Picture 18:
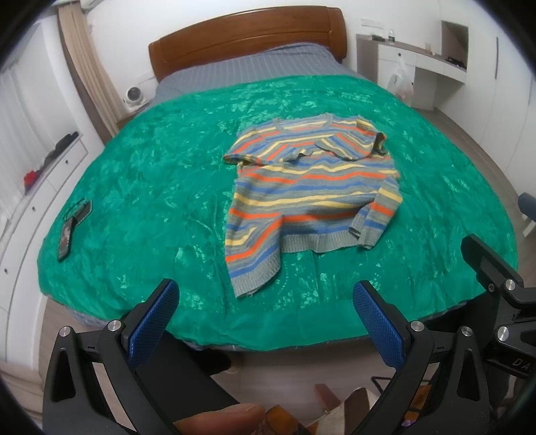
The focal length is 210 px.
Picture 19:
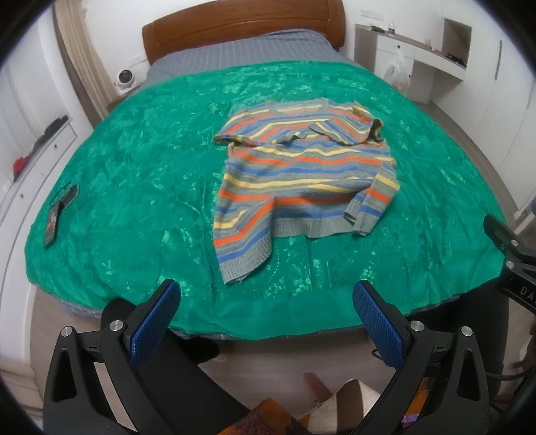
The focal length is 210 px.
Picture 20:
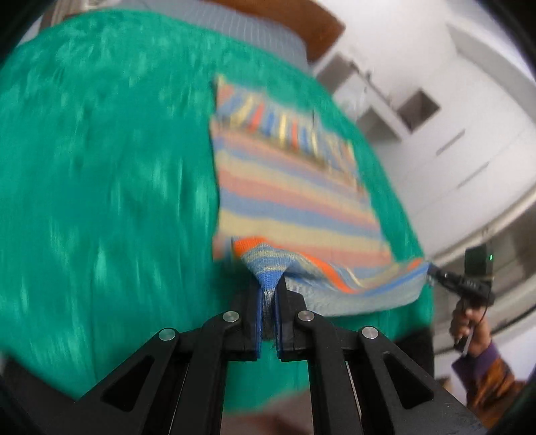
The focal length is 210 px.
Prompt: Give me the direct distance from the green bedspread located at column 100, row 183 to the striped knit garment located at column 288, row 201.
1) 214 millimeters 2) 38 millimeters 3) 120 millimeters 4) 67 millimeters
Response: 1) 214 millimeters

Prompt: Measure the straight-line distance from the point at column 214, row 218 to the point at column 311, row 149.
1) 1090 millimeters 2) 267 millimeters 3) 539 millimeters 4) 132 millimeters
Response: 2) 267 millimeters

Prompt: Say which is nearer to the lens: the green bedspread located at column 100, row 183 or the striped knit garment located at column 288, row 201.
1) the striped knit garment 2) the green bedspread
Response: 2) the green bedspread

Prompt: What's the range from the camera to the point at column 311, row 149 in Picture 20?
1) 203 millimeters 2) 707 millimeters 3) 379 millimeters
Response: 3) 379 millimeters

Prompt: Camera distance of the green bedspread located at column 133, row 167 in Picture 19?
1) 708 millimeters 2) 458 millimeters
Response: 2) 458 millimeters

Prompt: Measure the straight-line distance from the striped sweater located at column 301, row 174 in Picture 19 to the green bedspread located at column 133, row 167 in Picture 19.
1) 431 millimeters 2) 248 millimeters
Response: 1) 431 millimeters

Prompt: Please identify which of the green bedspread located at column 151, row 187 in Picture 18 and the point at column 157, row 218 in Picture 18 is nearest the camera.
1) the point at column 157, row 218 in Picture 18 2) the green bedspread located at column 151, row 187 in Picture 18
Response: 1) the point at column 157, row 218 in Picture 18

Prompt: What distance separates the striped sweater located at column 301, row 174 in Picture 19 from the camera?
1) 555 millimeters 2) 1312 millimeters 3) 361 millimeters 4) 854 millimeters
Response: 3) 361 millimeters

